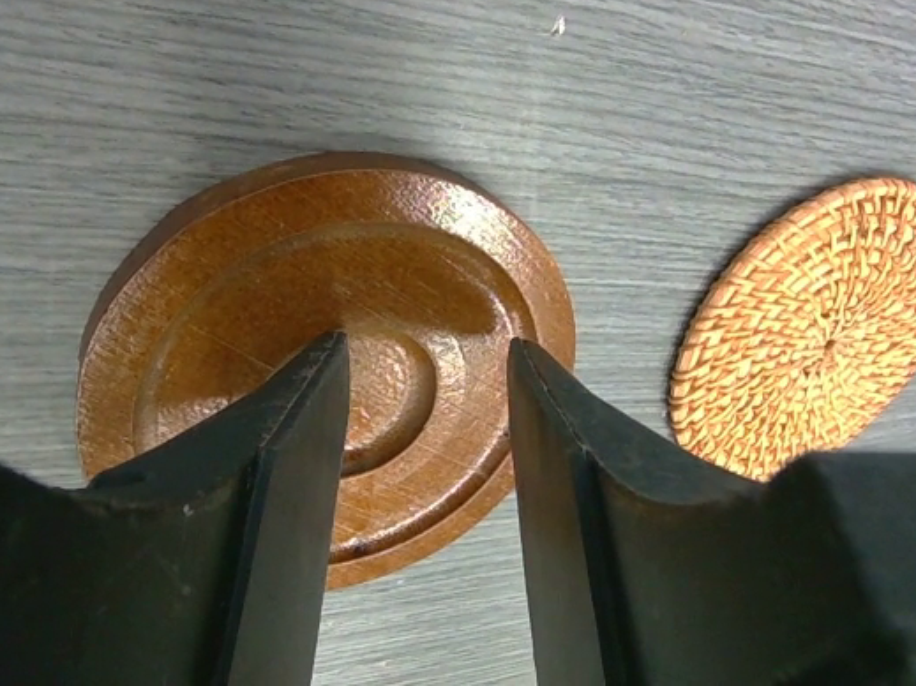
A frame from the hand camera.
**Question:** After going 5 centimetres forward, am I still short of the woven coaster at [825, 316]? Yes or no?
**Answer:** no

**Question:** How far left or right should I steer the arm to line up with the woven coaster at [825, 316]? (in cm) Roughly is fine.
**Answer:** From here, 12 centimetres to the right.

